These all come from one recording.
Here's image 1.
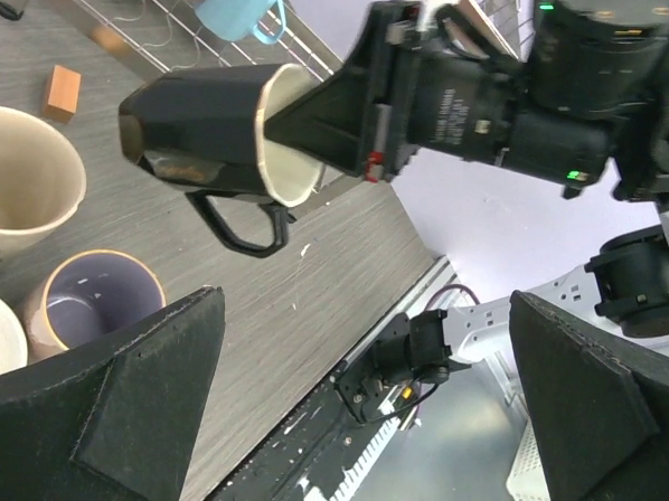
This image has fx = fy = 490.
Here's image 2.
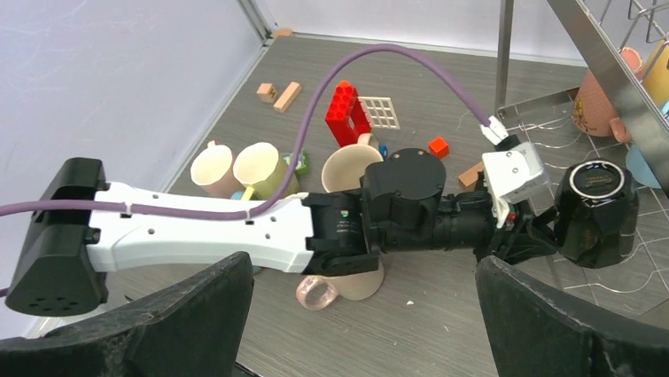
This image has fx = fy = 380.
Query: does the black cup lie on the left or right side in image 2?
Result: right
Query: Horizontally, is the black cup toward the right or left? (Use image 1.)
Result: left
